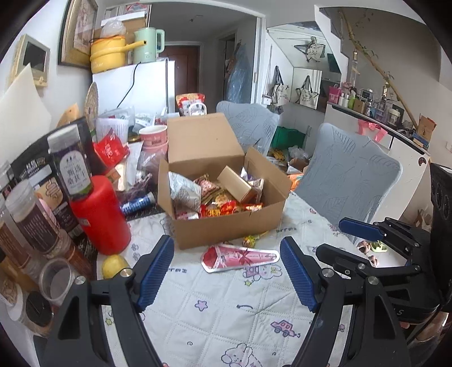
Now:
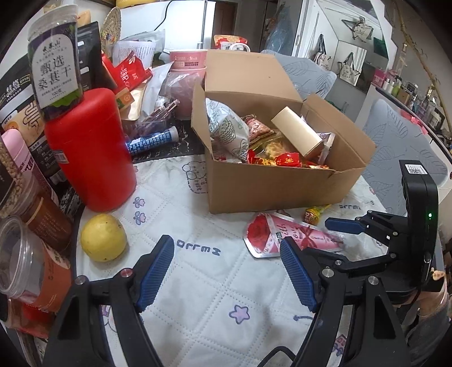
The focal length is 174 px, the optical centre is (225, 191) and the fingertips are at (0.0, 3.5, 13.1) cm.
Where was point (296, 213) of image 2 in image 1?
[237, 241]
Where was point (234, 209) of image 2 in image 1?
[194, 245]
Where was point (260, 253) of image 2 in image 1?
[211, 269]
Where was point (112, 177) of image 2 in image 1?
[116, 233]
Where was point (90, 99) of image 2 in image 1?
[99, 188]
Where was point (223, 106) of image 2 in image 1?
[179, 178]
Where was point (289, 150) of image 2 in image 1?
[230, 199]
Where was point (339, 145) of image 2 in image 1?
[269, 186]
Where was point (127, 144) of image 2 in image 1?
[121, 209]
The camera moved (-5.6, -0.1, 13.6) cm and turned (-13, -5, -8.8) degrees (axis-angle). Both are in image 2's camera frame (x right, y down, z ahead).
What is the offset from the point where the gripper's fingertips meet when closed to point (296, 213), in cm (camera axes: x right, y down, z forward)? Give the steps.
In image 1: (237, 241)
Lens distortion: too large to triangulate
Depth: about 23.7 cm
Right of the camera: about 10.4 cm
Down from the camera: about 3.2 cm
From the fingertips = (right, down, depth) - fingertips = (10.4, 3.2, 23.7) - (0.0, 3.5, 13.1) = (10.4, -0.3, 10.6) cm
Between the fingers? no
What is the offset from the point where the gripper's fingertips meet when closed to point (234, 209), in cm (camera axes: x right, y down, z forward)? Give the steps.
In image 1: (194, 245)
Lens distortion: too large to triangulate
Depth: about 22.2 cm
Right of the camera = (x - centre x) * depth / focal length = (234 - 225) * 22.2 / 174 = 1.1 cm
Down from the camera = (y - centre y) * depth / focal length = (209 - 191) * 22.2 / 174 = 2.3 cm
From the fingertips = (right, down, depth) - fingertips = (1.1, 2.3, 22.2) - (0.0, 3.5, 13.1) = (1.1, -1.2, 9.1) cm
Between the fingers? no
